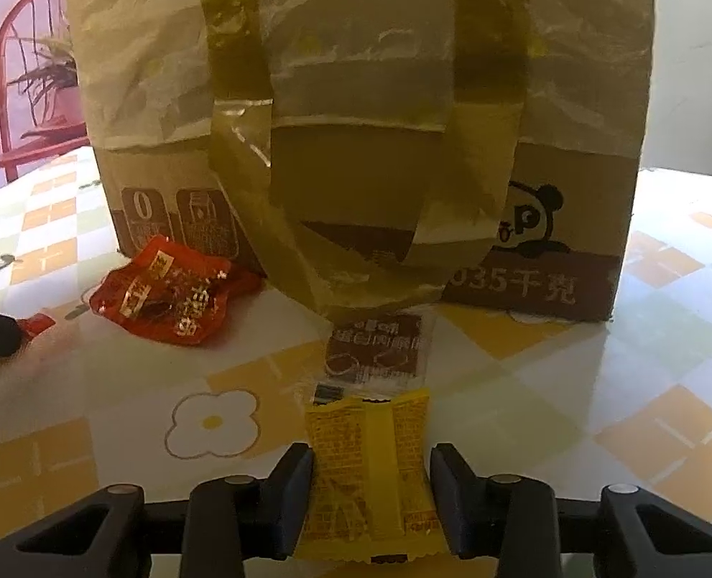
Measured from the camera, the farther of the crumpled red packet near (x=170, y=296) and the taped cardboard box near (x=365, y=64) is the crumpled red packet.
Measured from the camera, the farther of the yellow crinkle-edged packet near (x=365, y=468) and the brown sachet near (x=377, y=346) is the brown sachet.
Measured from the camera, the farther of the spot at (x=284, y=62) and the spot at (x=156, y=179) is the spot at (x=156, y=179).
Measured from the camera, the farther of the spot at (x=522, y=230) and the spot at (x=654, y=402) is the spot at (x=522, y=230).
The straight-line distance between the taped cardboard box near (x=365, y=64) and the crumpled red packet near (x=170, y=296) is 0.15 m.
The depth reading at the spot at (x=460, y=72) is 0.19 m.
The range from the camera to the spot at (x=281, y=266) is 0.21 m.
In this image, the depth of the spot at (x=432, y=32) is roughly 0.19 m.
